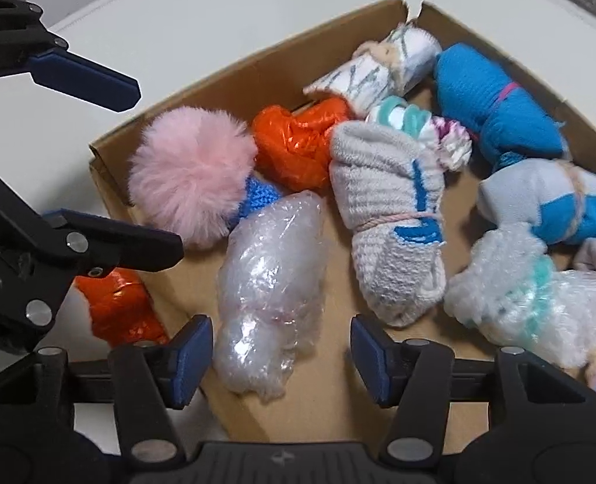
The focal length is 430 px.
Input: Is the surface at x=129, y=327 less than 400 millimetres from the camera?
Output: yes
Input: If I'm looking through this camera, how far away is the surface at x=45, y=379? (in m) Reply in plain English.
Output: From where the picture was taken, the surface at x=45, y=379 is about 0.075 metres away.
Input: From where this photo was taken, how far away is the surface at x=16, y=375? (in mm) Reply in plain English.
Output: Seen from the camera, the surface at x=16, y=375 lies at a depth of 75 millimetres.
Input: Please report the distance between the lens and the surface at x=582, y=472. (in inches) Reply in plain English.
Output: From where the picture was taken, the surface at x=582, y=472 is about 1.8 inches away.
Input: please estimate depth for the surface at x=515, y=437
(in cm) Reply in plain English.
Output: From where the picture was taken, the surface at x=515, y=437 is about 5.8 centimetres away.
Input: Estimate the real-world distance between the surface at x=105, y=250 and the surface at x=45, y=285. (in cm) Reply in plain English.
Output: Measured point to point, the surface at x=105, y=250 and the surface at x=45, y=285 are 3.0 centimetres apart.
